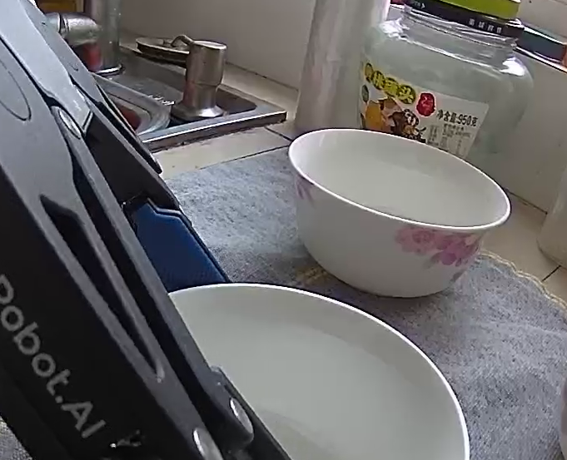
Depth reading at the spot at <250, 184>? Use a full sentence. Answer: From the viewpoint of this photo, the spot at <250, 184> is 38.0cm away.
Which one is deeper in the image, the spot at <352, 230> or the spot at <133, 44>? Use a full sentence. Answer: From the camera's viewpoint, the farther of the spot at <133, 44> and the spot at <352, 230> is the spot at <133, 44>.
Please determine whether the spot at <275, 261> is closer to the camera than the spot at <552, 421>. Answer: no
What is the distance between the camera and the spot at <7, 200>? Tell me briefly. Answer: The camera is separated from the spot at <7, 200> by 6.5cm.
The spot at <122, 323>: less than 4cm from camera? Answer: no
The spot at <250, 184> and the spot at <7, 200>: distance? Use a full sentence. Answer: A string stretched from the spot at <250, 184> to the spot at <7, 200> would measure 31.6cm.
